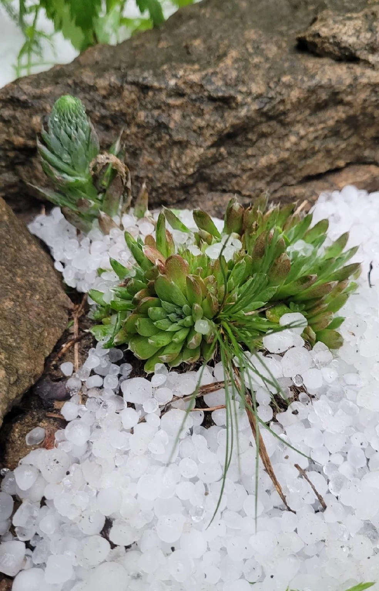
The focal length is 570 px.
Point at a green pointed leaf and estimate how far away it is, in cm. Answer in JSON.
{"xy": [161, 236], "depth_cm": 35.8}
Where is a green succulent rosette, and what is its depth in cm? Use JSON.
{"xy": [226, 284], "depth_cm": 31.7}
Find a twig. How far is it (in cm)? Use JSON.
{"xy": [265, 454], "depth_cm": 32.2}
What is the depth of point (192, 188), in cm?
46.0
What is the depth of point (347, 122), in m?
0.458
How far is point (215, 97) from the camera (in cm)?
42.5
